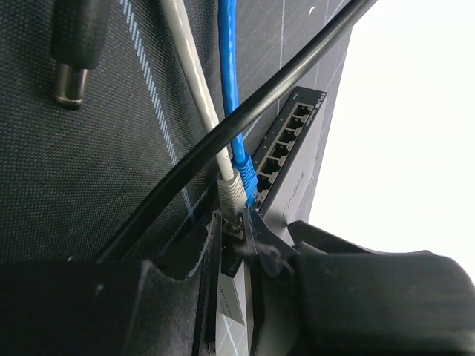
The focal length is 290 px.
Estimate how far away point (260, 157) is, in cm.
18.3
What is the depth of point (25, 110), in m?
0.055
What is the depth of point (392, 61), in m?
0.431
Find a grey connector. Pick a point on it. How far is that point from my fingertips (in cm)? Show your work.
Where the fingertips would meet: pixel (231, 215), depth ≈ 14.9 cm
Grey connector: pixel (231, 192), depth ≈ 13.6 cm
Ahead = object depth - fingertip depth = 13.6 - 14.9 = -1.3 cm
Right of the fingertips ≈ 0.0 cm
Down from the fingertips ≈ -1.2 cm
Total distance = √(ahead² + right² + down²) = √((-1.3)² + 0.0² + (-1.2)²) = 1.8 cm
